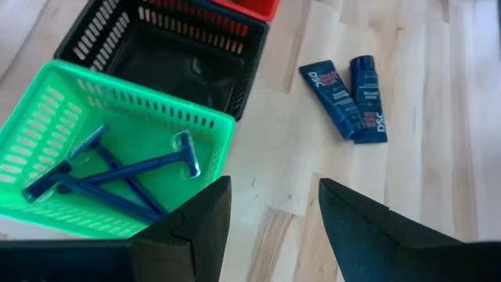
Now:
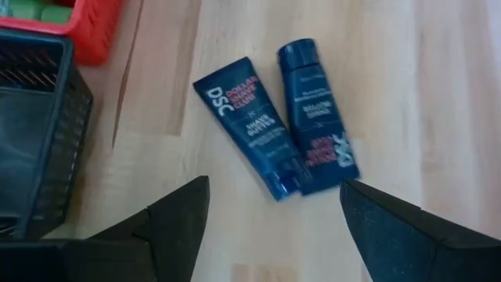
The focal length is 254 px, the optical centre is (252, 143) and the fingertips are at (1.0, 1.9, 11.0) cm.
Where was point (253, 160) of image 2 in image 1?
[335, 112]
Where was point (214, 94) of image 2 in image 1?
[312, 75]
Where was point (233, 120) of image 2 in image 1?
[325, 90]
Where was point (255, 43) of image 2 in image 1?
[333, 54]
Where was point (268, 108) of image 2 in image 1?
[344, 88]
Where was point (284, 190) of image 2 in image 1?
[352, 130]
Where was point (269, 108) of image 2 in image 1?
[344, 88]
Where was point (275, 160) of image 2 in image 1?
[349, 114]
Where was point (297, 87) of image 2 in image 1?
[360, 80]
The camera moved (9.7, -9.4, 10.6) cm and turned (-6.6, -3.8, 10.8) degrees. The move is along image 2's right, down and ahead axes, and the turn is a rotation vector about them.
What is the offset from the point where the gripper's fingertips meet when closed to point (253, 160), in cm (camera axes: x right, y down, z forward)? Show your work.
In image 1: (335, 112)
Lens distortion: small
Corrected for the turn = (335, 112) rotated by (6.6, 3.8, -10.8) degrees = (346, 63)
Parallax in y = 63 - 160 = -97 px
Pixels from centre = 63 - 143 = -80 px
Depth = (focal length * move down - pixels from centre * move ahead) / parallax = (254 * (-9.4) - (-80) * 10.6) / (-97) = (-2387.6 - (-848)) / (-97) = -1539.6 / (-97) = 15.9 cm
Right of the camera = (x - centre x) * depth / focal length = (253 - 252) * 15.9 / 254 = 0.1 cm
Down from the camera = (y - centre y) * depth / focal length = (160 - 143) * 15.9 / 254 = 1.1 cm
Offset = (right, down, depth) - fingertips = (0.1, 1.1, 15.9) - (1.0, 1.9, 11.0) = (-0.9, -0.8, 4.9) cm
Would closing now pinch that exact spot? no
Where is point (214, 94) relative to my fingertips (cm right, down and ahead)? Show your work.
In image 1: (312, 75)
Lens distortion: small
Corrected for the turn = (312, 75) rotated by (6.6, 3.8, -10.8) degrees = (315, 29)
Parallax in x = 315 - 214 = 101 px
Pixels from centre = 315 - 252 = 63 px
Depth = (focal length * move right - pixels from centre * move ahead) / parallax = (254 * 9.7 - 63 * 10.6) / 101 = (2463.8 - 667.8) / 101 = 1796 / 101 = 17.8 cm
Right of the camera = (x - centre x) * depth / focal length = (214 - 252) * 17.8 / 254 = -2.7 cm
Down from the camera = (y - centre y) * depth / focal length = (94 - 143) * 17.8 / 254 = -3.4 cm
Offset = (right, down, depth) - fingertips = (-2.7, -3.4, 17.8) - (1.0, 1.9, 11.0) = (-3.7, -5.3, 6.8) cm
Would closing now pinch that exact spot? no
